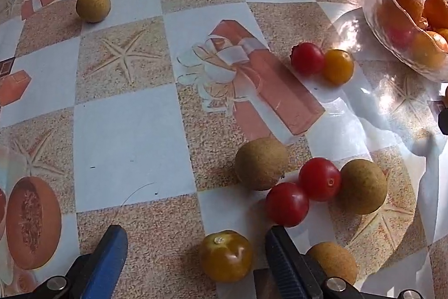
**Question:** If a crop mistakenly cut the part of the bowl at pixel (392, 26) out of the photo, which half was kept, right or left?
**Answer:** left

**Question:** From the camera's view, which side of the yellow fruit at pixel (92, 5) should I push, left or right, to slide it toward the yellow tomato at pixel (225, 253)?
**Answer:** left

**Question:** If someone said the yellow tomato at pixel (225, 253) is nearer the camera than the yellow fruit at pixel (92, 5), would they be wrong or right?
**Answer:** right

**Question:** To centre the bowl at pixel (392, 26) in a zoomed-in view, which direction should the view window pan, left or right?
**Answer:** right

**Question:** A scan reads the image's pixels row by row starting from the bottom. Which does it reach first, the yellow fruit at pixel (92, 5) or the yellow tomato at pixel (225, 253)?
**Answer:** the yellow tomato

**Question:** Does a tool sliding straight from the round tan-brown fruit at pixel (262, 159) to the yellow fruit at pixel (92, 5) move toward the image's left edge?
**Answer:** yes

